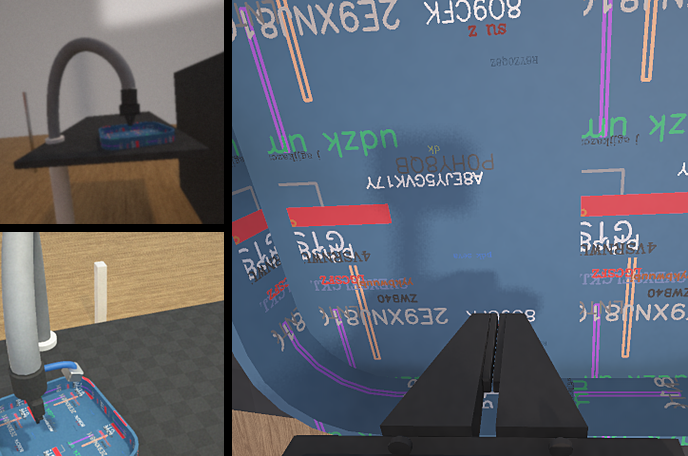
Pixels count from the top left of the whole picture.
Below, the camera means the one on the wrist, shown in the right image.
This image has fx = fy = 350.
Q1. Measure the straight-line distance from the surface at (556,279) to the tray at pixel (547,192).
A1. 4.8 cm

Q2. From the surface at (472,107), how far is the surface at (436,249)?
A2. 7.4 cm

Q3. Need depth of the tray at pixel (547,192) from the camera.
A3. 16.4 cm

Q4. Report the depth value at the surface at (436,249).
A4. 18.8 cm

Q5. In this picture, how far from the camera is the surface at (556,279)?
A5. 18.0 cm

